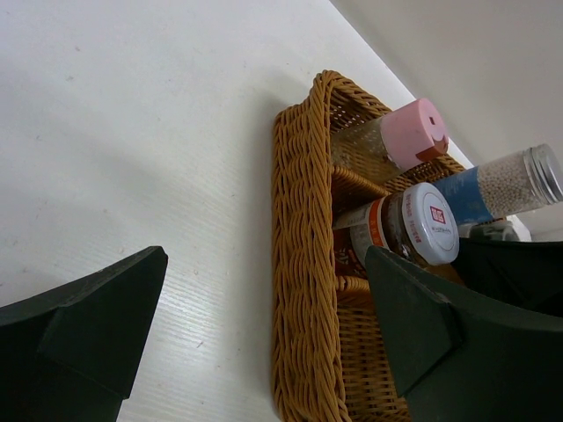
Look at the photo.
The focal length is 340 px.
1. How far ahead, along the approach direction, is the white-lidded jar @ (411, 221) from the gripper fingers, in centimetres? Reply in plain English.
The gripper's remaining advance to be level with the white-lidded jar @ (411, 221) is 6.5 centimetres.
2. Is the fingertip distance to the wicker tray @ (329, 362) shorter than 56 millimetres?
No.
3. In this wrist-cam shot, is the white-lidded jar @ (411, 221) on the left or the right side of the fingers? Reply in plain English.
Horizontally, the white-lidded jar @ (411, 221) is offset from the gripper to the right.
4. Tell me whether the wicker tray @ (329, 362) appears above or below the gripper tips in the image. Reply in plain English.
The wicker tray @ (329, 362) appears below the gripper tips in the image.
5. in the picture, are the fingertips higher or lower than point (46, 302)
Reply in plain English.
In the picture, the fingertips appear higher than point (46, 302).
